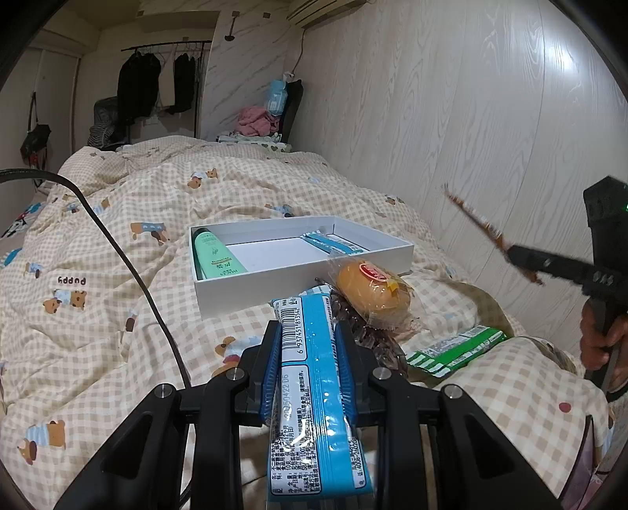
the spot at (369, 115) z distance from camera - 87.8cm
the spot at (225, 290) z distance from camera - 19.4cm
the spot at (159, 124) z distance from camera - 184.2cm
the spot at (475, 363) z distance from camera - 13.0cm
the spot at (236, 164) z distance from camera - 52.8cm
the spot at (450, 161) z distance from camera - 59.9cm
range to the spot at (183, 333) - 17.6cm
3D distance between the spot at (236, 164) and the spot at (225, 290) - 44.0cm
